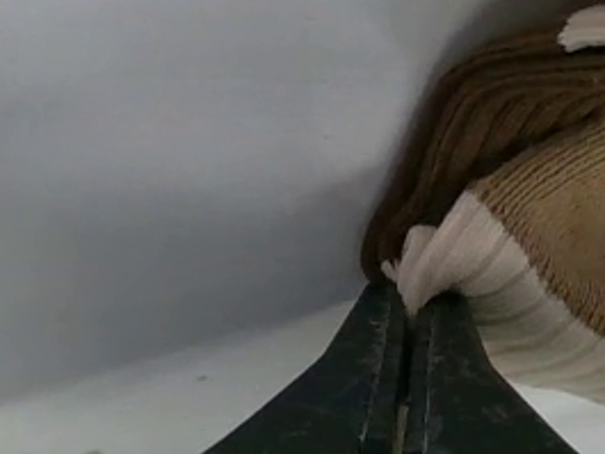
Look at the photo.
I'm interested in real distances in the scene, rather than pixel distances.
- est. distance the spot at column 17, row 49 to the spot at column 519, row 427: 7.2 cm.
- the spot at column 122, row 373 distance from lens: 14.7 cm.
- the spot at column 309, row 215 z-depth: 14.2 cm.
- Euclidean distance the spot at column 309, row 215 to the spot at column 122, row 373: 3.8 cm.
